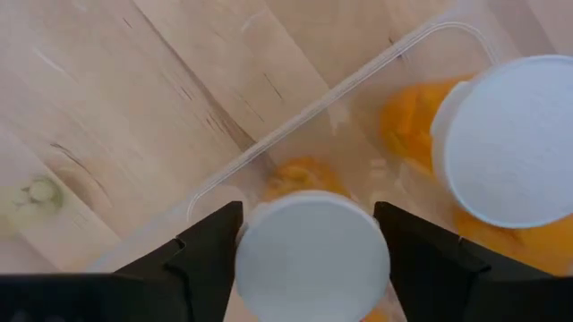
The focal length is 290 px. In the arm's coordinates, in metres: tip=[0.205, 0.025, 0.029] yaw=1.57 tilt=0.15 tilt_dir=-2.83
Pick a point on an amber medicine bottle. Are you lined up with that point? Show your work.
Amber medicine bottle: at (313, 269)
Spot straight below the gripper: (312, 212)
Error right in the picture ≈ -0.001 m
Error up in the picture ≈ -0.008 m
Picture right, in the arm's axes = (cos(yaw), sin(yaw)) = (cos(1.57), sin(1.57)) = (0.001, 1.000)
Picture up, in the arm's axes = (-sin(yaw), cos(yaw)) = (-1.000, 0.001)
Move = error right × picture right + error up × picture up = -0.001 × (0.001, 1.000) + (-0.008) × (-1.000, 0.001) = (0.008, -0.001) m
New position = tip + move = (0.205, 0.025) + (0.008, -0.001) = (0.213, 0.024) m
Distance to move = √(0.008² + (-0.001)²) = 0.008 m
Lined up (within 0.02 m)? 0.008 < 0.02, so yes
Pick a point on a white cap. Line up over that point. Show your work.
White cap: at (515, 134)
Spot straight below the gripper: (312, 212)
Error right in the picture ≈ 0.050 m
Error up in the picture ≈ 0.033 m
Picture right, in the arm's axes = (cos(yaw), sin(yaw)) = (cos(1.57), sin(1.57)) = (0.001, 1.000)
Picture up, in the arm's axes = (-sin(yaw), cos(yaw)) = (-1.000, 0.001)
Move = error right × picture right + error up × picture up = 0.050 × (0.001, 1.000) + 0.033 × (-1.000, 0.001) = (-0.033, 0.050) m
New position = tip + move = (0.205, 0.025) + (-0.033, 0.050) = (0.172, 0.075) m
Distance to move = √((-0.033)² + 0.050²) = 0.060 m
Lined up before the move (within 0.02 m)? 0.060 ≥ 0.02, so no
